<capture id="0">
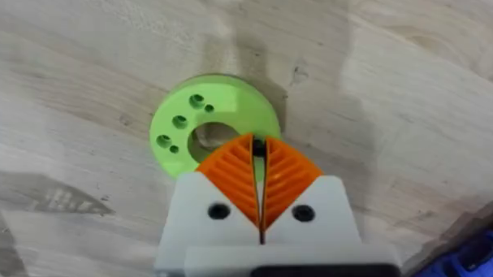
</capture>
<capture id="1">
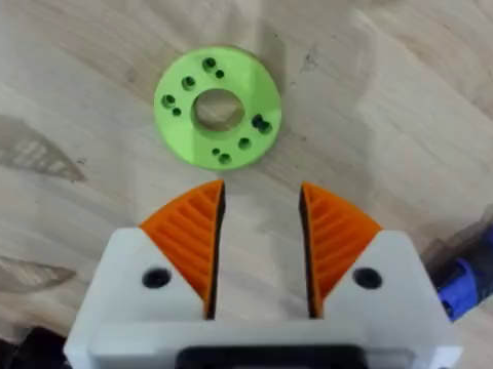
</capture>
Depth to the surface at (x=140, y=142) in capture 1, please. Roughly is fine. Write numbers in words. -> Twenty-nine centimetres
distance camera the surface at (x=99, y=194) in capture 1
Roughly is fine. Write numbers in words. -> Thirty-one centimetres
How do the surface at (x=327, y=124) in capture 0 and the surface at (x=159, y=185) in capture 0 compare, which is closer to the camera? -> The surface at (x=327, y=124) in capture 0
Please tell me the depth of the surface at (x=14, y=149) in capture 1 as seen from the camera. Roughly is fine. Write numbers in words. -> Twenty-nine centimetres
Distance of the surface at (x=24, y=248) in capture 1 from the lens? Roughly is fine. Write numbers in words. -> Thirty-four centimetres
